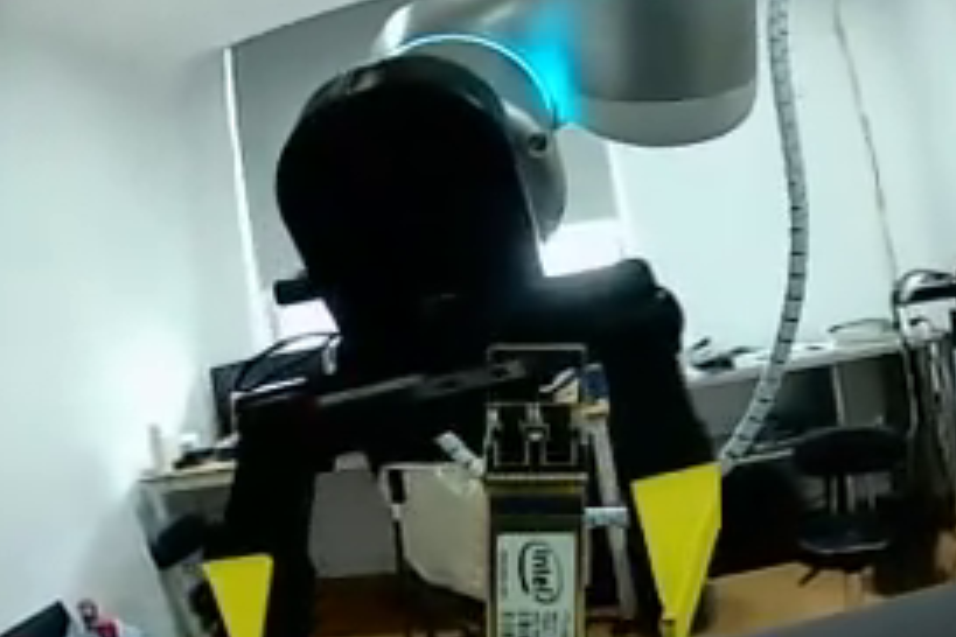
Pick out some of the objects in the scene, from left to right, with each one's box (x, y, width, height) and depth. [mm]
1. gray desk: [686, 332, 217, 126]; 2522 mm
2. black office chair: [791, 427, 116, 157]; 1868 mm

